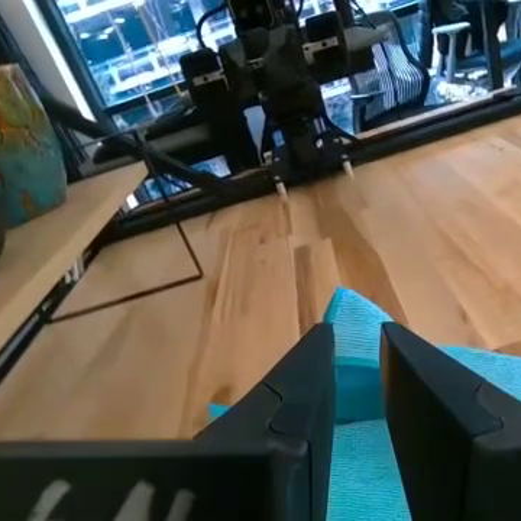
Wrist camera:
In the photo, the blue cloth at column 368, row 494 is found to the right of the gripper.
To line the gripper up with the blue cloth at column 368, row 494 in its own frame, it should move 0.6 inches right and 5.3 inches down.
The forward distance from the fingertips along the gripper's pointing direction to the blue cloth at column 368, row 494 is 3.2 inches.
